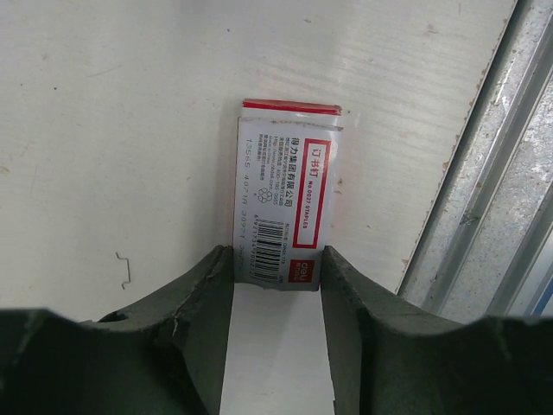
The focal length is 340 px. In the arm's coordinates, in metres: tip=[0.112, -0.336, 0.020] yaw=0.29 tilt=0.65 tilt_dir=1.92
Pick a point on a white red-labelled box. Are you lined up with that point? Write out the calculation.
White red-labelled box: pixel (289, 138)
Spot straight below the gripper: (277, 252)
Offset right in the picture: about 0.005 m
Offset up in the picture: about 0.049 m
Picture right, in the arm's axes = (cos(yaw), sin(yaw)) = (cos(0.29), sin(0.29)) = (0.958, 0.286)
Picture up, in the arm's axes = (-sin(yaw), cos(yaw)) = (-0.286, 0.958)
Move = offset right * picture right + offset up * picture up = 0.005 * (0.958, 0.286) + 0.049 * (-0.286, 0.958) = (-0.009, 0.048) m
Target = tip + move = (0.112, -0.336) + (-0.009, 0.048) = (0.103, -0.288) m
Length of the move = sqrt((-0.009)^2 + 0.048^2) = 0.049 m
Lined up (within 0.02 m)? 0.049 >= 0.02, so no
